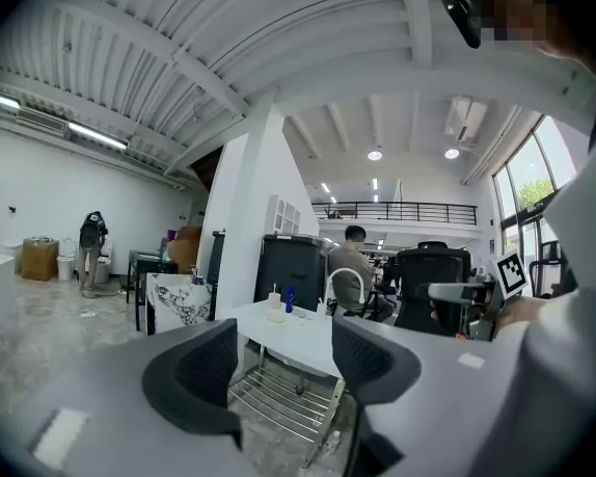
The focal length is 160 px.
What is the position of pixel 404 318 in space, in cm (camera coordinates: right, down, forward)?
(75.7, 55.8, 92.0)

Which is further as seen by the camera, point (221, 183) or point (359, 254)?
point (221, 183)

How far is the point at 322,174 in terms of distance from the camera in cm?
693.7

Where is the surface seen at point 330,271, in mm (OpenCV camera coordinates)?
(338, 342, 1580)

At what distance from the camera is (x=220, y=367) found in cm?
6.0

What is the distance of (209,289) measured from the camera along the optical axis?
1.215m

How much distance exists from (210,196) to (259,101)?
4.361ft

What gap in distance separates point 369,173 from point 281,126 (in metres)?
5.868

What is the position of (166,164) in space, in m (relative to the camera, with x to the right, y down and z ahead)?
(-2.824, -1.634, 2.588)

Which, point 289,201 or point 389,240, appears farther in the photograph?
point 389,240

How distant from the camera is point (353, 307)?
143.3 cm

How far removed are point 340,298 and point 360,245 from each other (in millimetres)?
586

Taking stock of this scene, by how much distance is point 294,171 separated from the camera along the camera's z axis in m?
3.524

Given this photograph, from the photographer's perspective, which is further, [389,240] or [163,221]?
[389,240]

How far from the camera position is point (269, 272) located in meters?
1.326

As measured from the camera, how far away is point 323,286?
1.438 meters

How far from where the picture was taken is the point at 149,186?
8.645 feet

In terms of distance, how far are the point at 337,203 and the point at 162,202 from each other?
667.4cm

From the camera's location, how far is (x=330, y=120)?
4815 mm

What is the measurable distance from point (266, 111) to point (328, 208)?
625.2cm

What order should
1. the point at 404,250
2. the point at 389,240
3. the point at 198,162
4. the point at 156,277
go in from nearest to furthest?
the point at 404,250, the point at 156,277, the point at 198,162, the point at 389,240

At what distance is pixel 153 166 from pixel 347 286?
4.515 metres

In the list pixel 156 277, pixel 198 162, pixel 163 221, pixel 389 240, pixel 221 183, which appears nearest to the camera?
pixel 156 277
